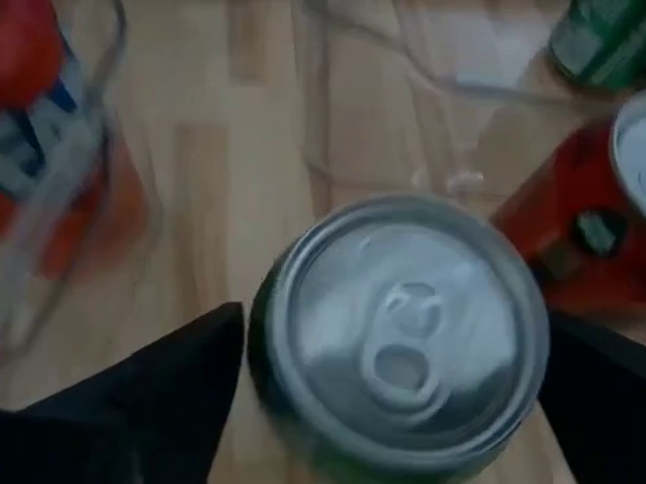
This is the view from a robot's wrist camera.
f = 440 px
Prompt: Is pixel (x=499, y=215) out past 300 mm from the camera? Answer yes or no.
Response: No

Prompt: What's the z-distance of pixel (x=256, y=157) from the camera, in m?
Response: Looks like 0.248 m.

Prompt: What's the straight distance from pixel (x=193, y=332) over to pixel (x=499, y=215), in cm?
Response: roughly 12.5 cm

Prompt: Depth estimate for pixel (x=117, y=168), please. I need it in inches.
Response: It's roughly 7.2 in from the lens.

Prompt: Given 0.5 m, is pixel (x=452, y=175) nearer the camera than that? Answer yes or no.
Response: Yes

